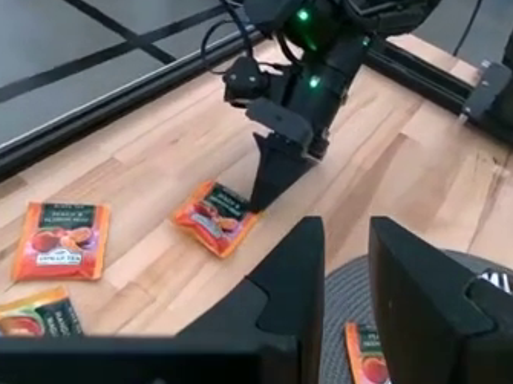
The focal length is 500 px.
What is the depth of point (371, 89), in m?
0.73
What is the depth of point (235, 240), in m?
0.46
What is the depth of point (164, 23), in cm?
235.0
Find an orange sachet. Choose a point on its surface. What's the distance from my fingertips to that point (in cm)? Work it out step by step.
Where the fingertips would meet: pixel (348, 243), depth ≈ 11.0 cm
Orange sachet: pixel (65, 228), depth ≈ 41.6 cm
Ahead = object depth − fingertip depth = 41.6 − 11.0 = 30.6 cm
Right of the fingertips ≈ -21.0 cm
Down from the fingertips ≈ 4.2 cm
Straight-line distance = √(ahead² + right² + down²) = √(30.6² + (-21.0)² + 4.2²) = 37.3 cm
